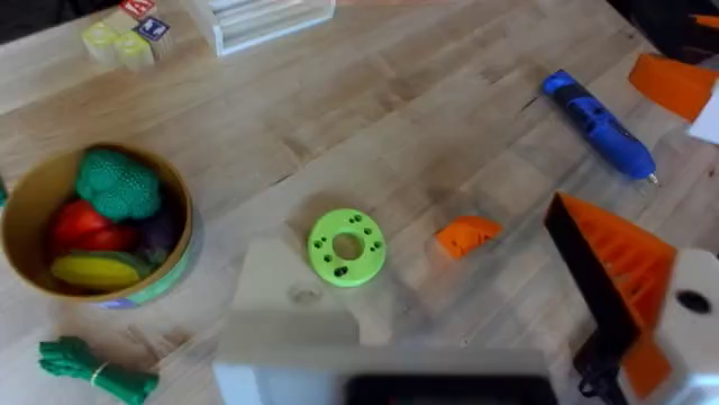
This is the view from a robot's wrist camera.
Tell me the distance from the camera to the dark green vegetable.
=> Approx. 36.7 cm.
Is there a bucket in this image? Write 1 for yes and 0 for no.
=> 1
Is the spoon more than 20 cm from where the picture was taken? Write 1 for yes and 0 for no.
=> No spoon in view.
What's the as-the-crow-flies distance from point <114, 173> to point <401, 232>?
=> Approx. 32.4 cm.
